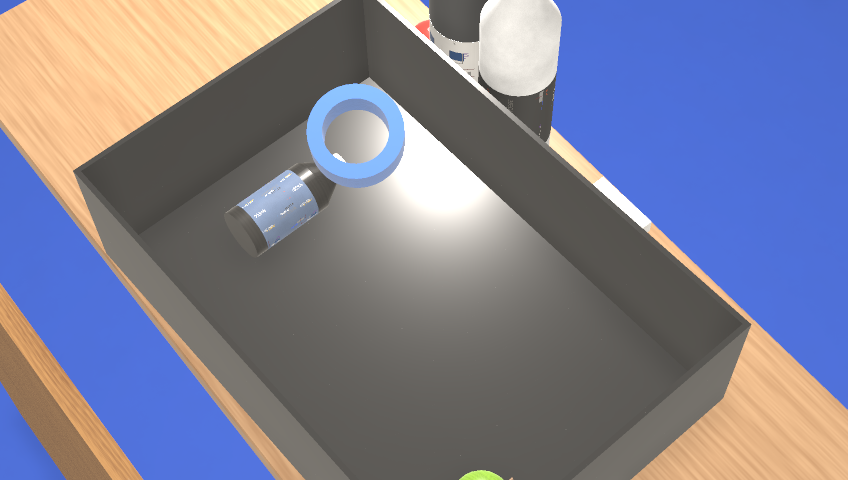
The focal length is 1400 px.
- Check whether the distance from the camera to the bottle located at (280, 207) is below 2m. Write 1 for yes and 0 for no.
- 1
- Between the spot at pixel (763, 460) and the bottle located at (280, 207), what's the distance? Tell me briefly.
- ~0.60m
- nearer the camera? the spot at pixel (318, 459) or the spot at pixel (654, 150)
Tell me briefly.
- The spot at pixel (318, 459) is the nearer one.
